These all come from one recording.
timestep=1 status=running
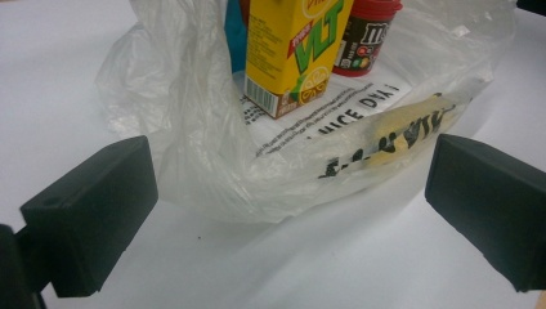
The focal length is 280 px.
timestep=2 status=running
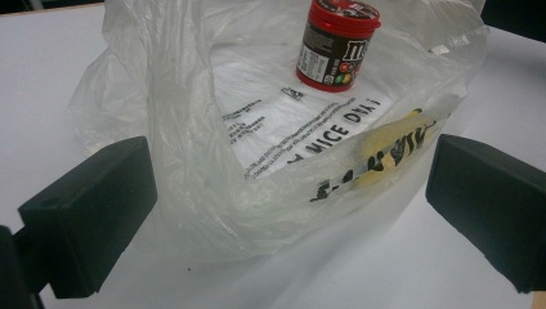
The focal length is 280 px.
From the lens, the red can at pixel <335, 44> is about 252 mm away.
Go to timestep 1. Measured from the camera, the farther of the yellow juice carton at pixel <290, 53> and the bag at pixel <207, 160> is the yellow juice carton.
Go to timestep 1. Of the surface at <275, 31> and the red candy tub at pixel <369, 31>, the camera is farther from the red candy tub at pixel <369, 31>.
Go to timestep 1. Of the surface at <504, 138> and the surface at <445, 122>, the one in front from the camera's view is the surface at <445, 122>.
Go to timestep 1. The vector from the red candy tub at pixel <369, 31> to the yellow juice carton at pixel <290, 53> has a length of 105 mm.
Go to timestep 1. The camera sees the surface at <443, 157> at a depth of 84 mm.
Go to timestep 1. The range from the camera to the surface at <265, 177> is 142 mm.
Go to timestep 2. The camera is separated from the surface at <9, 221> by 148 mm.
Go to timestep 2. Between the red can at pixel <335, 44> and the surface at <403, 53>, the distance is 94 mm.
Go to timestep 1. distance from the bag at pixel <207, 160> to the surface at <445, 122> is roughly 172 mm
